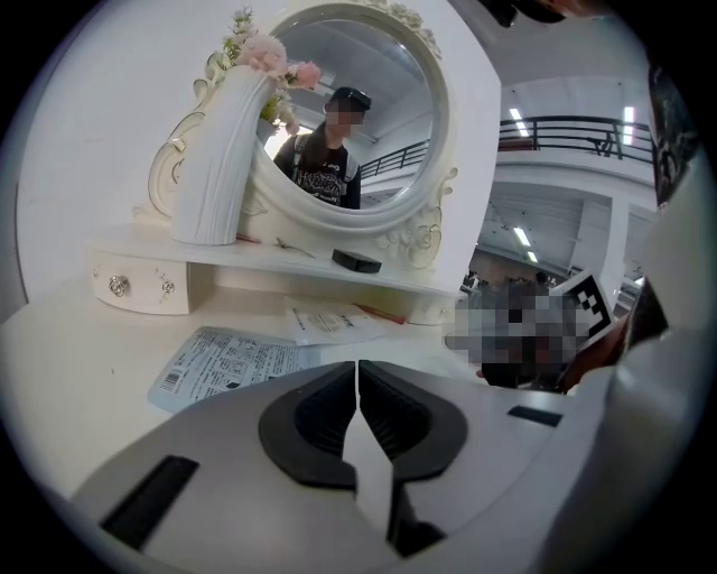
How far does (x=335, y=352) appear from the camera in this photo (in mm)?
203

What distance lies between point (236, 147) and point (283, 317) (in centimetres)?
23.4

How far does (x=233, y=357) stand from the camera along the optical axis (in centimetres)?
13.8

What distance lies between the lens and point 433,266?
0.48m

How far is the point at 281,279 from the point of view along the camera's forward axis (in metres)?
0.30

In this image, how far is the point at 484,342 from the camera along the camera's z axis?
0.15m

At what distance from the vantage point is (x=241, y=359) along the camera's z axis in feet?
0.46

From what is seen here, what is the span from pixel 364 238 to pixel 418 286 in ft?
0.49

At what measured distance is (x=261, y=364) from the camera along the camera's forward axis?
0.474 ft

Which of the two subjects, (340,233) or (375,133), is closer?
(340,233)

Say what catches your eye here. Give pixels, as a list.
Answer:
- matching drawer [137,289]

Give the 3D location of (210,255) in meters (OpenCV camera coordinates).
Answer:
(-0.155, -0.030, 0.145)

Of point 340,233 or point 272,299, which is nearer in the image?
point 272,299

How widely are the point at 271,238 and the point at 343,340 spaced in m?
0.21

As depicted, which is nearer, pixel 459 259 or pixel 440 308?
pixel 440 308

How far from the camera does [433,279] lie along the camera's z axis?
1.645 ft

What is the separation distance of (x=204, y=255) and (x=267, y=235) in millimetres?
138

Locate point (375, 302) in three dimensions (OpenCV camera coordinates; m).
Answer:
(0.046, 0.045, 0.397)
